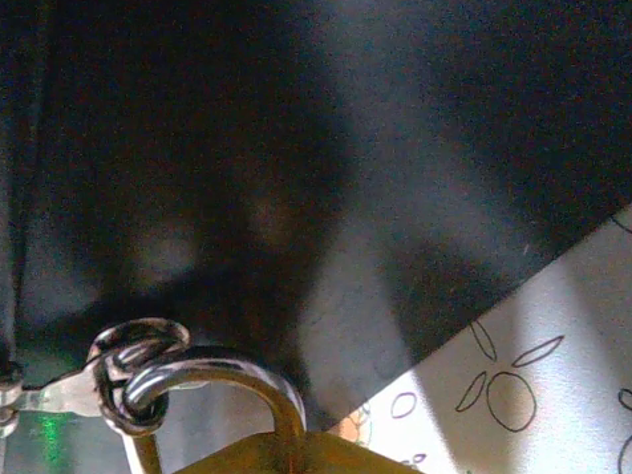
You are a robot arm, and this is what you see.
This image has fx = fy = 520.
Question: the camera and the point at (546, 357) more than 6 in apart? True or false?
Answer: False.

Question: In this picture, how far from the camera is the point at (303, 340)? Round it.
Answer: 3 in.

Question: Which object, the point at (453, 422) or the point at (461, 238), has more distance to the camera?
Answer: The point at (453, 422).

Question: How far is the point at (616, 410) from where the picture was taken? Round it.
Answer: 3 in.

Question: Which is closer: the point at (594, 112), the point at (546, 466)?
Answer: The point at (594, 112).

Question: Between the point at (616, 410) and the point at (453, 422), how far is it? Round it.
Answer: 1 in.

